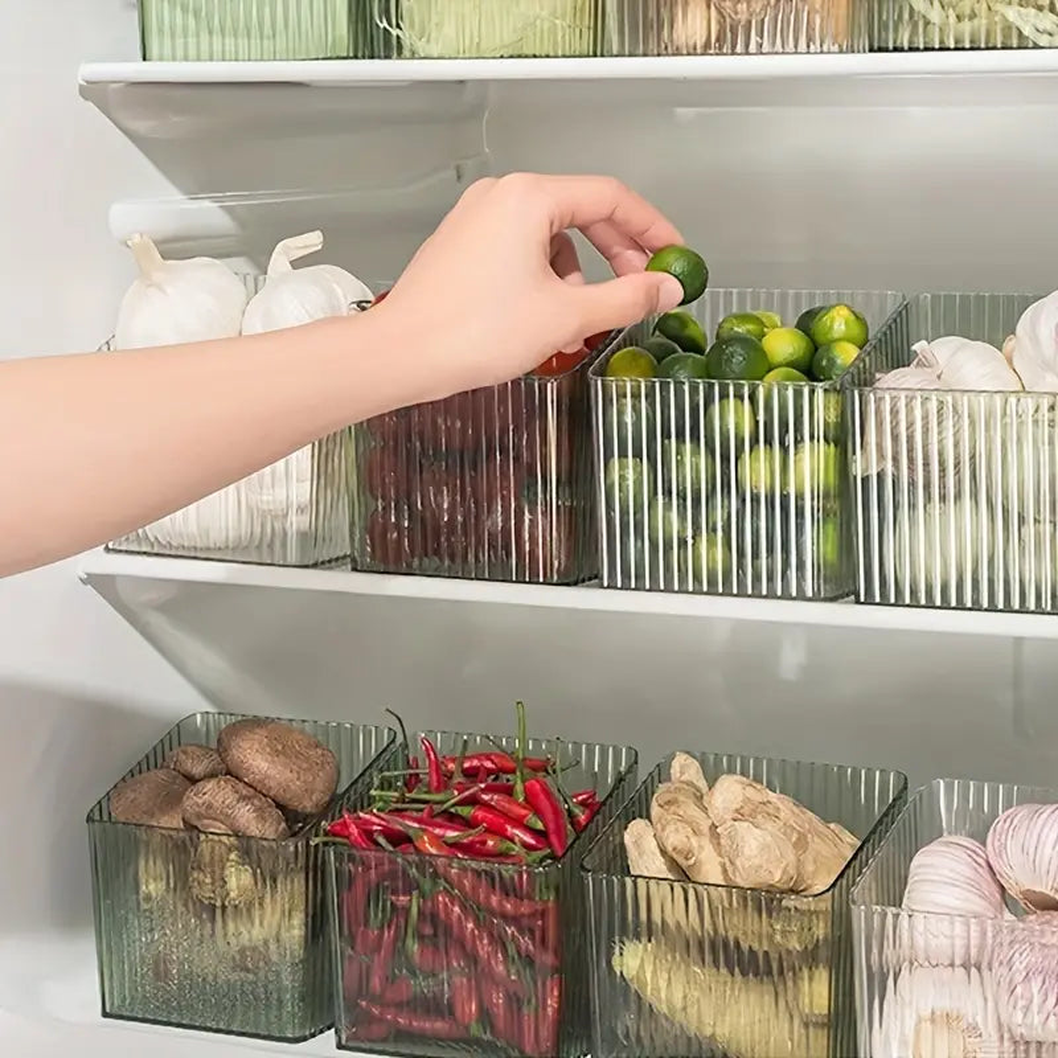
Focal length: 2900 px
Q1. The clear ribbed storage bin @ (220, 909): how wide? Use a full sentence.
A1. Side to side, the width of the clear ribbed storage bin @ (220, 909) is about 0.13 m.

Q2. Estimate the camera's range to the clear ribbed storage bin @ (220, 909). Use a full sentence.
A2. The depth of the clear ribbed storage bin @ (220, 909) is 1.37 m.

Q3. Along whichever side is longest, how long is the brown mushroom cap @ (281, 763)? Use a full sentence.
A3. The span of the brown mushroom cap @ (281, 763) along its longest direction is 0.06 m.

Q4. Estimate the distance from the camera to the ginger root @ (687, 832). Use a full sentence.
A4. The distance from the camera to the ginger root @ (687, 832) is 1.30 m.

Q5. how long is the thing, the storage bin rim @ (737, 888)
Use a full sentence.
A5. The estimate for the length of the storage bin rim @ (737, 888) is 0.14 m.

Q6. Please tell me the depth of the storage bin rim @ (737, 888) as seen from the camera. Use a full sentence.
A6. The storage bin rim @ (737, 888) lies at roughly 1.27 m from the camera.

